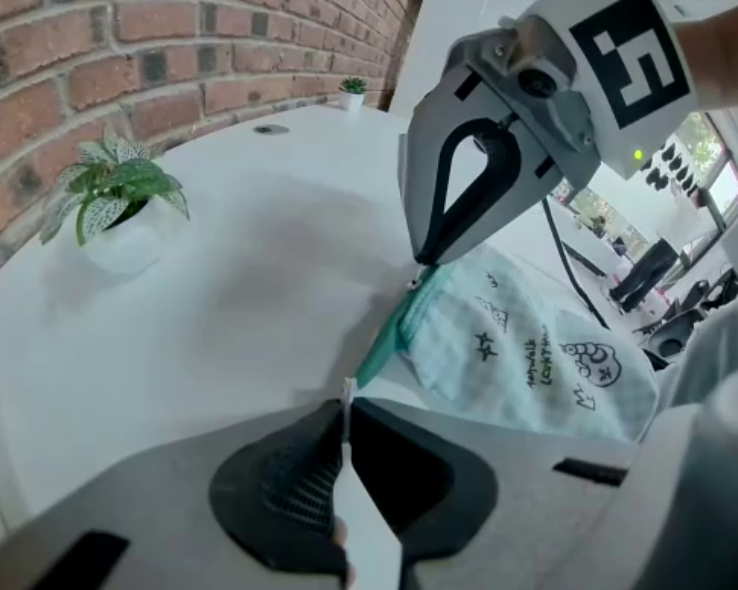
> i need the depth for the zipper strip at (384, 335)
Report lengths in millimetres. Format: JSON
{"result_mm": 128}
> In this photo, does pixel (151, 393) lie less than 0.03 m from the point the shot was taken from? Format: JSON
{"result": false}
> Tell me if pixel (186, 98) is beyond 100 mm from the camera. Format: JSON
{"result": true}
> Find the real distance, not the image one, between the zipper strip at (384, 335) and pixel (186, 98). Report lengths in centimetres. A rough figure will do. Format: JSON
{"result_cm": 38}
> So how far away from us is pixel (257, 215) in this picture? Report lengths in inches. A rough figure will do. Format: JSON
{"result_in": 7}
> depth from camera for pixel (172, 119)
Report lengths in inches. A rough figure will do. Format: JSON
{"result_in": 8}
